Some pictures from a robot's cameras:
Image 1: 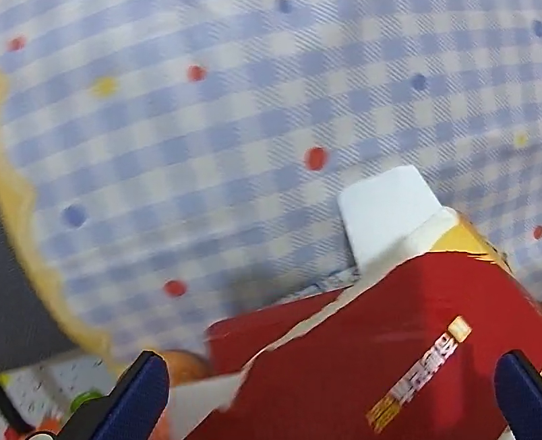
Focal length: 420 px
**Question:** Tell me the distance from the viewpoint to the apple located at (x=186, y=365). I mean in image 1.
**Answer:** approx. 11.5 in

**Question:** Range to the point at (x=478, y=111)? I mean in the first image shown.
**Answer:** approx. 10.8 in

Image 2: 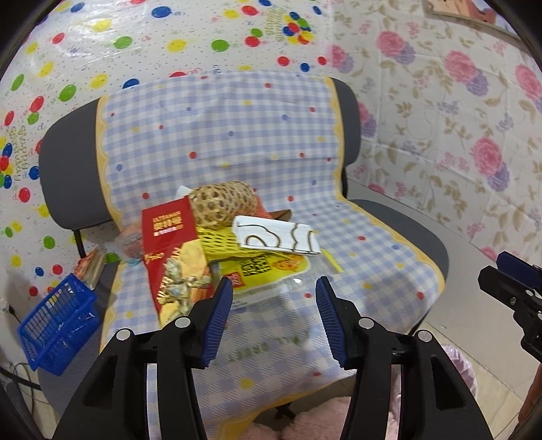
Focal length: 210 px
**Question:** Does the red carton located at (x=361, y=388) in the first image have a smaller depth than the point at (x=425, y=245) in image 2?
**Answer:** yes

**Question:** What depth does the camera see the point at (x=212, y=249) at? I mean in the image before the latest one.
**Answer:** approx. 10.5 in

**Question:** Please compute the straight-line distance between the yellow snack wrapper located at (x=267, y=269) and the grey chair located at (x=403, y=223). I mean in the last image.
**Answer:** approx. 13.9 in

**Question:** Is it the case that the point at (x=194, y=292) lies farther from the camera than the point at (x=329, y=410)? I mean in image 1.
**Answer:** yes

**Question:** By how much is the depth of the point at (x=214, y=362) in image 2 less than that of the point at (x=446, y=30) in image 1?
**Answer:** 2.4 in

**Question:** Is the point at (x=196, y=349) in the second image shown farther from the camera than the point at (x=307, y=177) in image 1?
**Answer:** no

